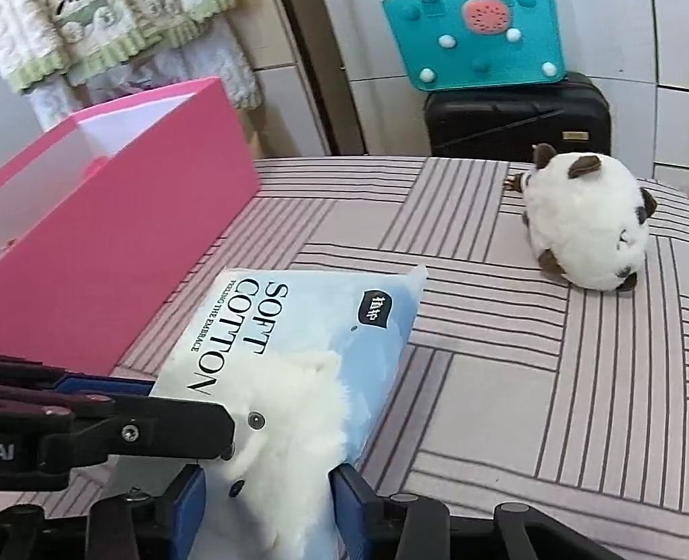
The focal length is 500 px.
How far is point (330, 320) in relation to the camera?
0.573 ft

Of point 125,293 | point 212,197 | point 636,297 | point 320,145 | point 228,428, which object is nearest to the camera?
point 228,428

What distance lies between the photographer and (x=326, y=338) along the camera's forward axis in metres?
0.170

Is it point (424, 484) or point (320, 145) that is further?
point (320, 145)

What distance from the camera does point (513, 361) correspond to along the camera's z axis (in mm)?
243

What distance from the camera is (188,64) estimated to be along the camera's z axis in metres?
1.196

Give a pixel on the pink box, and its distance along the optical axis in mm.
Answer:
(79, 247), 263 mm

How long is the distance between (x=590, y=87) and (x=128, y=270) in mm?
885

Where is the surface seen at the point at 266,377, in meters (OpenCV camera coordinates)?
(-0.025, 0.032, 0.161)

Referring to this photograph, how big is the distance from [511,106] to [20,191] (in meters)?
0.766

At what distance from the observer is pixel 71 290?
26.0 centimetres

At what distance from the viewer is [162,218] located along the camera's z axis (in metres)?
0.326

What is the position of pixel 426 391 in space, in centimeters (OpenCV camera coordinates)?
(4.0, 5.3, 23.9)

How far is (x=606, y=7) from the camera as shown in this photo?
2.652ft

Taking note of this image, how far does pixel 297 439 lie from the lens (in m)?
0.142

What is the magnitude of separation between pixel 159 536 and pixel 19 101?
66.36 inches

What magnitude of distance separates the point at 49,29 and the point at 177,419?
986 mm
